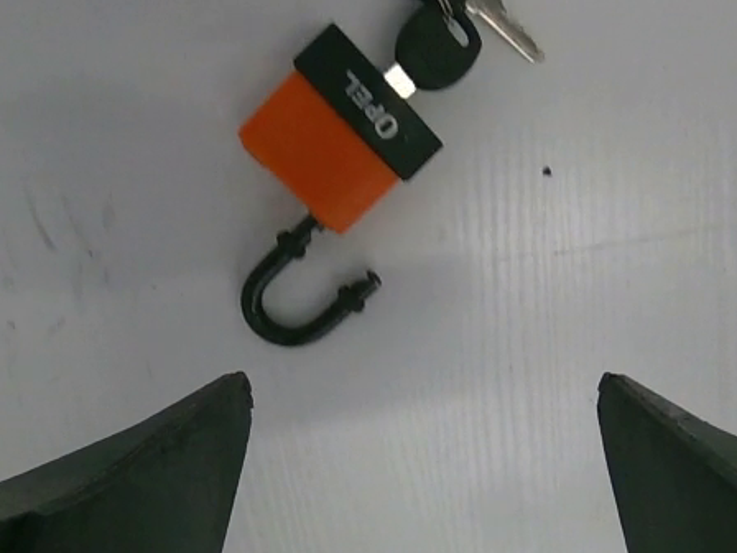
Q1. The spot at pixel x=566, y=534 or the spot at pixel x=695, y=27: which one is farther away from the camera?
A1. the spot at pixel x=566, y=534

Q2. Checking: how far is the spot at pixel x=10, y=265 from the spot at pixel x=695, y=27?
A2. 0.228 metres

Q3. Where along the depth axis is the spot at pixel x=344, y=417, counting from the camera?
A3. 0.222 metres

Q4. Guess how far the spot at pixel x=204, y=441 is from the lens.
A4. 0.122 metres

Q5. How much distance separates the camera from the spot at pixel x=10, y=265?
A5. 0.207 metres

